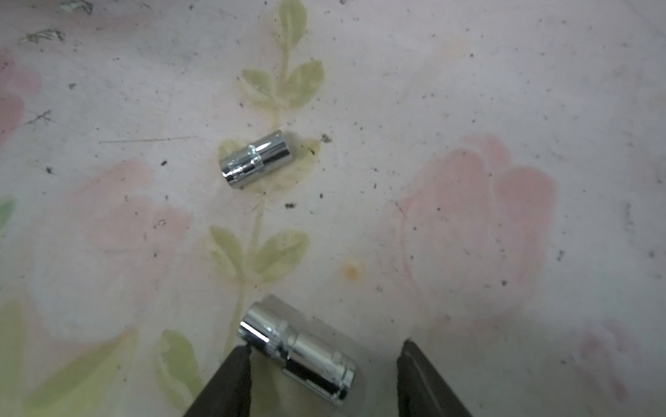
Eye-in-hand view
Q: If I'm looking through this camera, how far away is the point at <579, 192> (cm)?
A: 11.2cm
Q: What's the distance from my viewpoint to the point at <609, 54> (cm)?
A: 12.2cm
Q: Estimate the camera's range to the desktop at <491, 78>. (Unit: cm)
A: 12.0cm
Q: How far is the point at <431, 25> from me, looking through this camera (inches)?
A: 4.9in
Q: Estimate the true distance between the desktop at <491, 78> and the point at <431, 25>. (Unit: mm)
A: 33mm
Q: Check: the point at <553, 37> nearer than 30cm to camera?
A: yes
